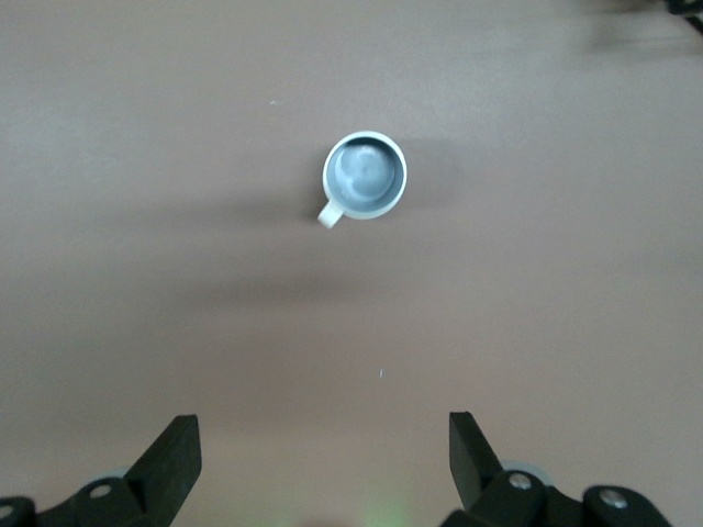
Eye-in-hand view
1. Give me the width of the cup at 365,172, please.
9.0 cm.
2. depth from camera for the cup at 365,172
49.9 cm.
